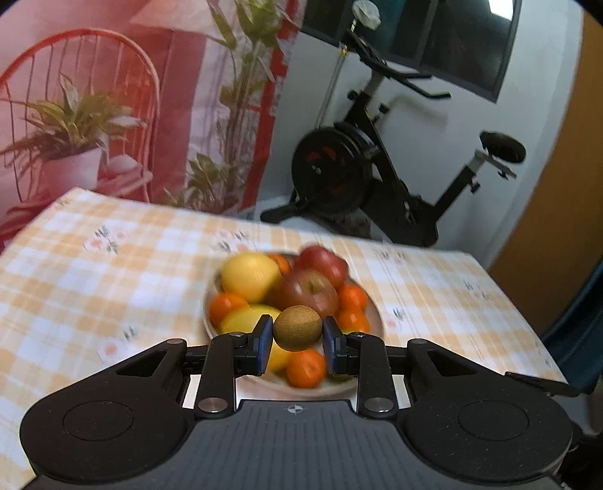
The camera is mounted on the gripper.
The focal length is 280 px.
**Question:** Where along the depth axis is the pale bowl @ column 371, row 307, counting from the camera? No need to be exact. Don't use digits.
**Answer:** three hundred twenty-one millimetres

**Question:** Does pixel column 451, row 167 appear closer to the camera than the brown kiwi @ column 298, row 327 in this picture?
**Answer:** nope

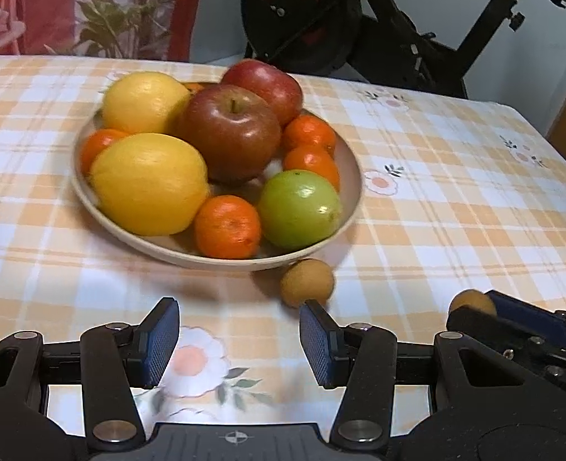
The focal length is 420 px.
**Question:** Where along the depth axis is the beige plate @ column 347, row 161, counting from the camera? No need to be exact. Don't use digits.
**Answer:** two hundred ninety-eight millimetres

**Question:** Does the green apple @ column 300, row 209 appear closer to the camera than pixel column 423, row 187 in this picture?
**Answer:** yep

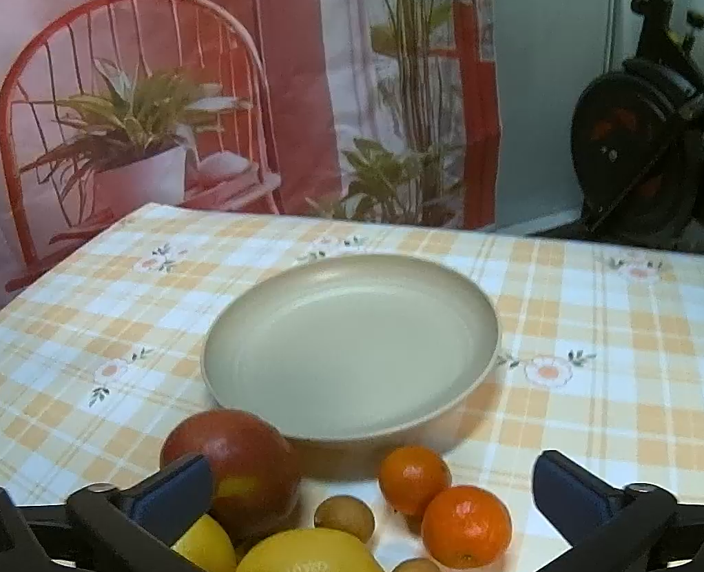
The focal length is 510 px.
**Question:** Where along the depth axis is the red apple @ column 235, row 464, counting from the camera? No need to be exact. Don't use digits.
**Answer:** two hundred twenty-two millimetres

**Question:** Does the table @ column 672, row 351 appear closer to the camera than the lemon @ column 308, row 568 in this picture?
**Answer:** nope

